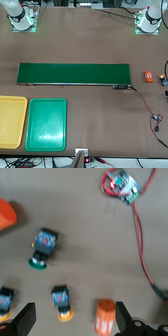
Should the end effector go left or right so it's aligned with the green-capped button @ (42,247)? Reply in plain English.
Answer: Compared with the jaws, the green-capped button @ (42,247) is off to the left.
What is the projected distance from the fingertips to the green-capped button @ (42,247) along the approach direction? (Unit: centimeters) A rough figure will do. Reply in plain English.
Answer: Depth-wise, along the approach, the green-capped button @ (42,247) lies in front of the fingers by 10 cm.
